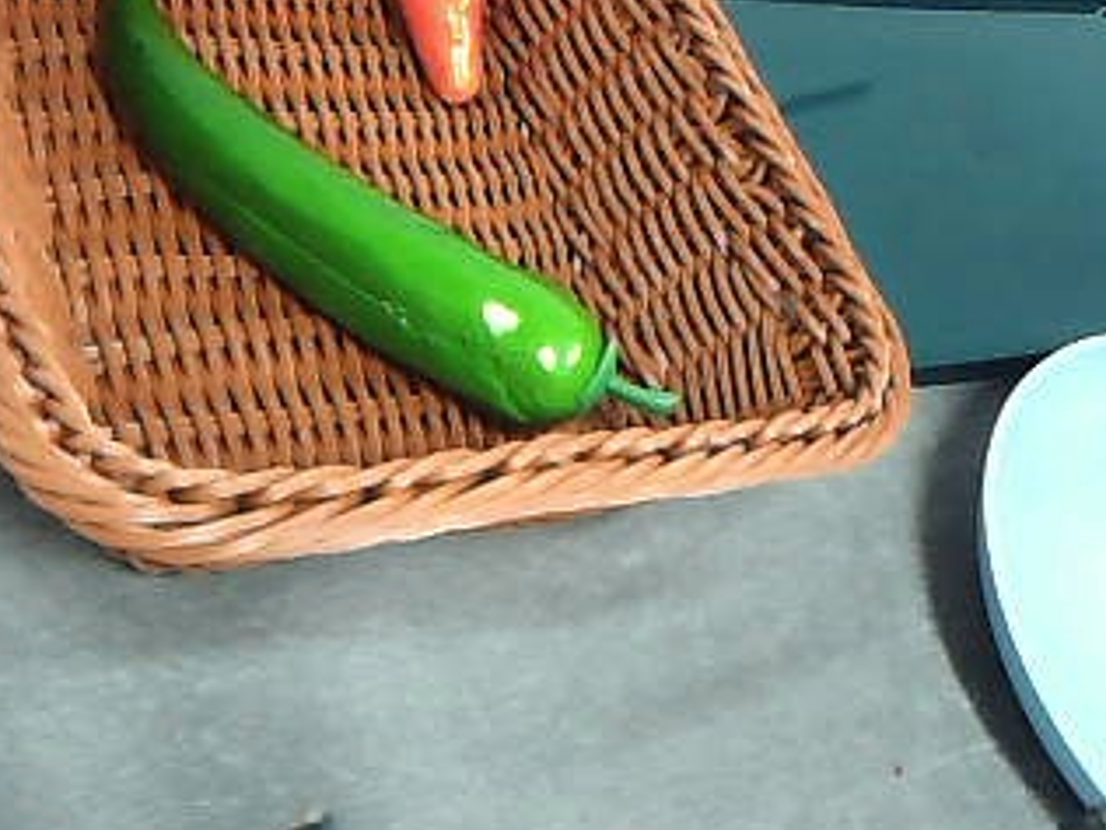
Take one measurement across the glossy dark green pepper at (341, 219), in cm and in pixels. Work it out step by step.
Real span ≈ 13.8 cm
Endpoints: (102, 33), (582, 408)
Apparent span = sqrt((582 - 102)^2 + (408 - 33)^2) = 609 px
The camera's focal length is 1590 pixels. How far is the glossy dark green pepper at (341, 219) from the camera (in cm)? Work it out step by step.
Depth = focal length * real span / apparent span = 1590 * 13.8 / 609 = 36.0 cm
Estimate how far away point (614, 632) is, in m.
0.360
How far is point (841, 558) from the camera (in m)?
0.403
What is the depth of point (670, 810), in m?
0.341
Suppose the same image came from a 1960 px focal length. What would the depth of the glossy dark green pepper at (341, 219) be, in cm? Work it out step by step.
Depth = focal length * real span / apparent span = 1960 * 13.8 / 609 = 44.4 cm
